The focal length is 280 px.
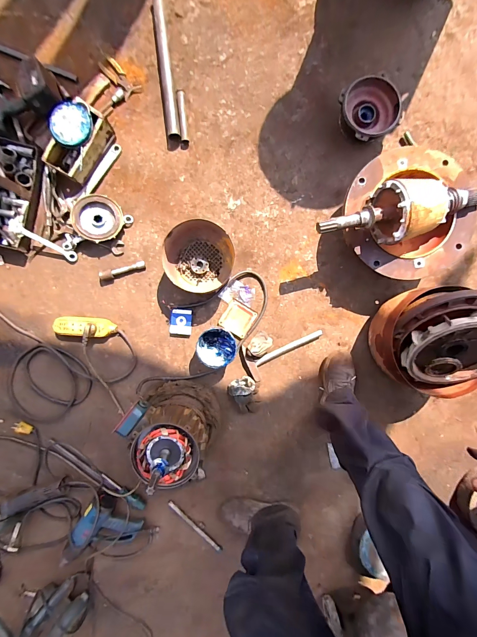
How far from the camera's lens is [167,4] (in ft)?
2.77

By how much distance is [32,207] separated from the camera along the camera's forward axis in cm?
84.8

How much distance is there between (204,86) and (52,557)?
5.519ft

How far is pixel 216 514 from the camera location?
95.8cm

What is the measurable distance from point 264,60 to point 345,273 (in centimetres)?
72.4

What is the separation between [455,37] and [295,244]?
829mm

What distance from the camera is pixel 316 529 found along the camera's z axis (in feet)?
3.25

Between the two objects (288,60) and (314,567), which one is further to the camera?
(314,567)

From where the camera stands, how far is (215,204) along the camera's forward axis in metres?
0.91

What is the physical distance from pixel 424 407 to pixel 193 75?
132.5 cm

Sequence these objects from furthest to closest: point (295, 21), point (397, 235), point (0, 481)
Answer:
point (0, 481) > point (295, 21) > point (397, 235)

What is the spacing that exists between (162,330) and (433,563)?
813 millimetres

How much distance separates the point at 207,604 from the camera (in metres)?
0.99

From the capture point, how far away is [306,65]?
2.908 feet

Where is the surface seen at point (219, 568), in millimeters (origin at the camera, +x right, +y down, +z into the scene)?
(-68, 878, 980)

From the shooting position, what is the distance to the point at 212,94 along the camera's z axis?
88.3 cm

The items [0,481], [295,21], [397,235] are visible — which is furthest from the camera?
[0,481]

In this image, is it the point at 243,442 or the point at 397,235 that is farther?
the point at 243,442

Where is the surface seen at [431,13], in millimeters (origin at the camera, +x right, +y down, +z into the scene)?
(618, -978, 895)

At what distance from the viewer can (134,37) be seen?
859 millimetres

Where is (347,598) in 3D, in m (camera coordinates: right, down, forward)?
(0.381, 0.981, 0.980)

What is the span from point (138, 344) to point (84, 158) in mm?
574

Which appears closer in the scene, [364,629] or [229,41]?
[364,629]
